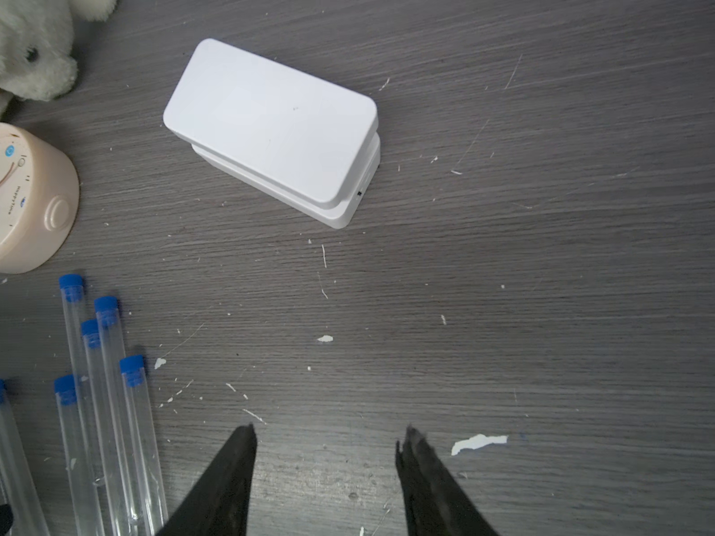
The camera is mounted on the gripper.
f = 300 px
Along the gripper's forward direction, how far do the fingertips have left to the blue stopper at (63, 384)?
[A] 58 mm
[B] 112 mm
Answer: [B]
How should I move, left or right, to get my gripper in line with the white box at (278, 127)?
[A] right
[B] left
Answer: [B]
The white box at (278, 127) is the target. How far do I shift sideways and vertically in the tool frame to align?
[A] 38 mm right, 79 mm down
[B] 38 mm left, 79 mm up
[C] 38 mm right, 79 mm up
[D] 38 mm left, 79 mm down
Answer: [B]
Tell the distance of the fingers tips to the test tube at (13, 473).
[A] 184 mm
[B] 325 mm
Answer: [B]
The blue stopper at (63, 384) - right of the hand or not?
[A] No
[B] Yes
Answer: [A]
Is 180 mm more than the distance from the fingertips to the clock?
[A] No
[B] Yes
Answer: [A]
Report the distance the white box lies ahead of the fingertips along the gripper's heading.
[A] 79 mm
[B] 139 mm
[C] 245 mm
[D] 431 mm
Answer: [B]
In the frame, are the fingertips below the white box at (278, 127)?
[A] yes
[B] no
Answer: [A]
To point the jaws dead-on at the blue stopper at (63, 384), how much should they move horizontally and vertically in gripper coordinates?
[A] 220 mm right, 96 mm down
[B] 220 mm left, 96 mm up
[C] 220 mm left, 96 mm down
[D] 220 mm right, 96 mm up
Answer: [C]
